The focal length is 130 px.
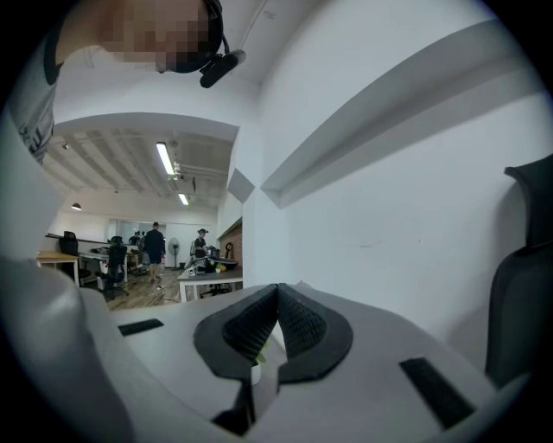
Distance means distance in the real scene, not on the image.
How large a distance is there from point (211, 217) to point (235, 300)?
6.393 metres

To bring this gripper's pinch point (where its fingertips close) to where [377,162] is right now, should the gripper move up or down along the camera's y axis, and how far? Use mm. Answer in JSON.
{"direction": "up", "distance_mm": 262}

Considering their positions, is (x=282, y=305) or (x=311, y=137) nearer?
(x=282, y=305)

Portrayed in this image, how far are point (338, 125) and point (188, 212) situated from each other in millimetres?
6461

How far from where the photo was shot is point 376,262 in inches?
14.49

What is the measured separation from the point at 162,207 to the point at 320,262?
688.7 centimetres

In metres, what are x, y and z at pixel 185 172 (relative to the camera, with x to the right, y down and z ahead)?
(-2.215, -1.163, 2.649)

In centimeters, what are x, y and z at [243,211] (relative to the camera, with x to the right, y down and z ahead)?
(-32.7, -9.0, 121.4)

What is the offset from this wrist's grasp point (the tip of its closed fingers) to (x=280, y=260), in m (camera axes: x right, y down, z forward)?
(0.026, 0.215, 0.769)

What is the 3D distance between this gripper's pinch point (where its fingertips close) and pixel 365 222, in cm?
45.1

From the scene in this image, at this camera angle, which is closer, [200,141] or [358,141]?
[358,141]

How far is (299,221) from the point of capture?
0.761 meters

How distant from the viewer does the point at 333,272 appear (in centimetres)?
52.3

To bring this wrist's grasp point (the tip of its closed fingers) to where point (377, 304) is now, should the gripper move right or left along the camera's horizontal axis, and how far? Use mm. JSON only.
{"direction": "right", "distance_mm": 345}

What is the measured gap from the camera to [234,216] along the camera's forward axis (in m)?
1.928

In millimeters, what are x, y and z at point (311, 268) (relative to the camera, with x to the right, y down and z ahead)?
(175, 246, 640)

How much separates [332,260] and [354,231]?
0.165m

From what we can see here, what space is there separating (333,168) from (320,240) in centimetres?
34.9

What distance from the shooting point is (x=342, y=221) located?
1.658 feet

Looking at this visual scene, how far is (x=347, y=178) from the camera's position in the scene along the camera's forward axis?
488 millimetres

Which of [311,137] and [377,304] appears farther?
[311,137]

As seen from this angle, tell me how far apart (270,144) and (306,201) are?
1.522ft

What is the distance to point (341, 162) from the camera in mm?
511

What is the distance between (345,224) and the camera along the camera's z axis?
1.618ft

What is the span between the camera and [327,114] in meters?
0.372

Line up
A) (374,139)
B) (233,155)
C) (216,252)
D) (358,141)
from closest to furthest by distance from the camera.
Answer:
(374,139)
(358,141)
(233,155)
(216,252)

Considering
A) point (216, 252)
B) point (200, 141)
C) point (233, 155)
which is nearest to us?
point (233, 155)
